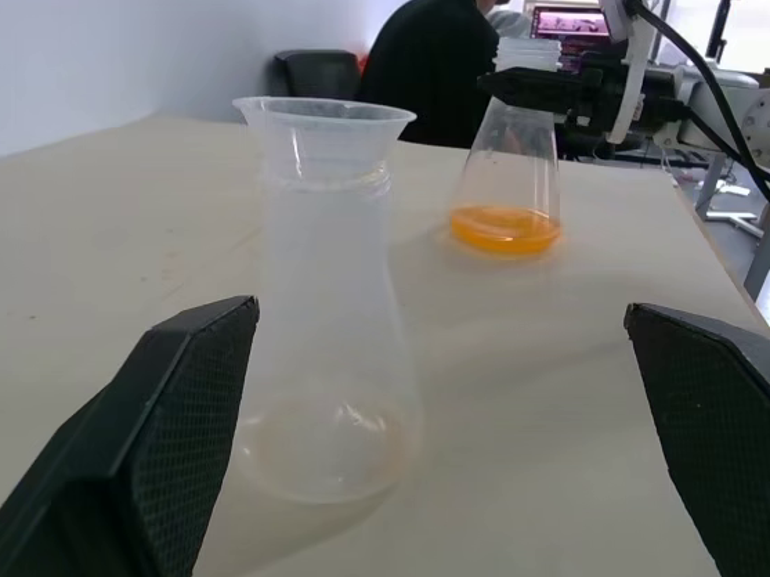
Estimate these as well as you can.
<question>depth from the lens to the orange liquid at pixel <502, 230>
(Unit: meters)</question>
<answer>0.439 meters</answer>
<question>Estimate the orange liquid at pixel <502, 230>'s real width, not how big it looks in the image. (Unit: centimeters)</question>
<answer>3.8 centimeters</answer>
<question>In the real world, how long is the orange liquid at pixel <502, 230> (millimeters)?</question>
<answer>89 millimeters</answer>
